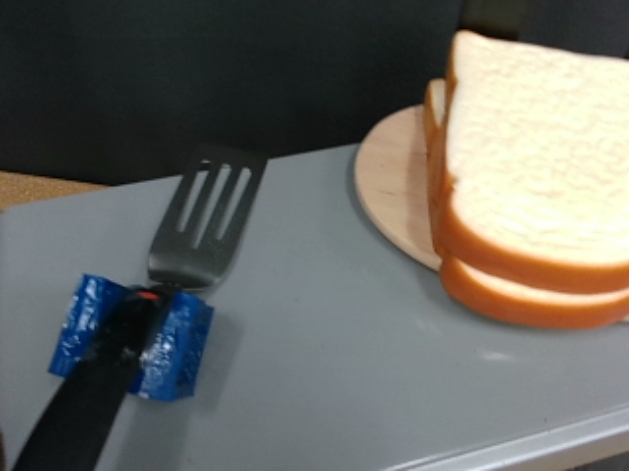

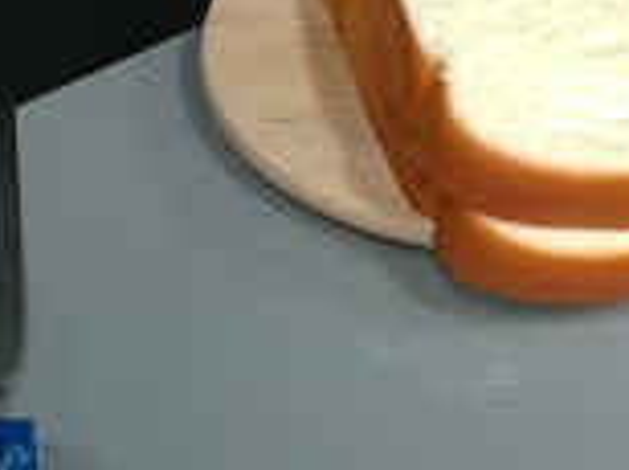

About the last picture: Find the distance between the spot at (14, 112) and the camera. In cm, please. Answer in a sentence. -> Measured from the camera, the spot at (14, 112) is 33.0 cm away.
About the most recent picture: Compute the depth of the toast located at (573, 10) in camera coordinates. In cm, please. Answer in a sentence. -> The camera is separated from the toast located at (573, 10) by 30.2 cm.
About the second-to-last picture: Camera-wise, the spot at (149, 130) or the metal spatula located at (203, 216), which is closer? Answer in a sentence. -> Of the spot at (149, 130) and the metal spatula located at (203, 216), the one in front from the camera's view is the metal spatula located at (203, 216).
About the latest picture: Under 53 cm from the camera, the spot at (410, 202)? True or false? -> True
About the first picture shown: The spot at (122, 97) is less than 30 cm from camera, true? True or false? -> False
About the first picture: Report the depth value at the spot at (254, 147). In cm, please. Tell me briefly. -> The scene depth at the spot at (254, 147) is 55.9 cm.
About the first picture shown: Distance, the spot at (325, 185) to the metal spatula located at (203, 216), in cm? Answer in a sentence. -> Measured point to point, the spot at (325, 185) and the metal spatula located at (203, 216) are 6.8 cm apart.
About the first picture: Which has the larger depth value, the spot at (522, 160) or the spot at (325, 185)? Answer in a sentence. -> As for the spot at (522, 160) and the spot at (325, 185), the farther away is the spot at (325, 185).
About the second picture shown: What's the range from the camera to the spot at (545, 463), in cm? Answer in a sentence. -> The spot at (545, 463) appears at a camera distance of 30.2 cm.
